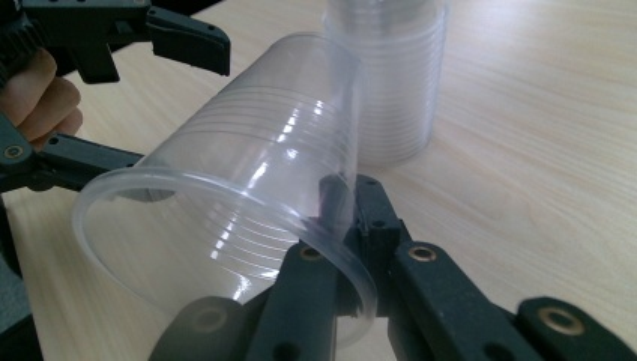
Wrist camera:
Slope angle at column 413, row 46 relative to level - 88°
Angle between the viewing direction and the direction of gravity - 41°
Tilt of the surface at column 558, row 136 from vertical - 90°
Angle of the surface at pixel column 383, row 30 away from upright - 10°
